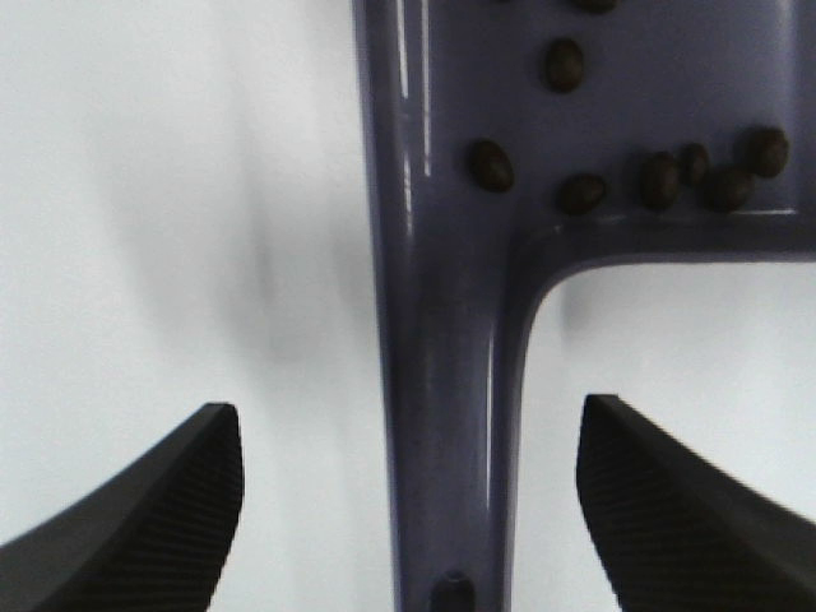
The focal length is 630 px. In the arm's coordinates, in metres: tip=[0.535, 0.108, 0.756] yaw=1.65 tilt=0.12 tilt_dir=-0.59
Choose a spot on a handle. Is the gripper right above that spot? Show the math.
Handle: pixel (440, 422)
Going straight down, the gripper lands at: (412, 366)
Gap right in the picture ≈ 0.008 m
Gap up in the picture ≈ -0.015 m
Picture right, in the arm's axes = (cos(yaw), sin(yaw)) = (cos(1.65), sin(1.65)) = (-0.079, 0.997)
Picture up, in the arm's axes = (-sin(yaw), cos(yaw)) = (-0.997, -0.079)
Move = gap right · picture right + gap up · picture up = 0.008 · (-0.079, 0.997) + (-0.015) · (-0.997, -0.079) = (0.014, 0.009) m
Target = tip + move = (0.535, 0.108) + (0.014, 0.009) = (0.549, 0.117) m
Length of the move = √(0.014² + 0.009²) = 0.017 m
Lined up (within 0.02 m)? 0.017 < 0.02, so yes
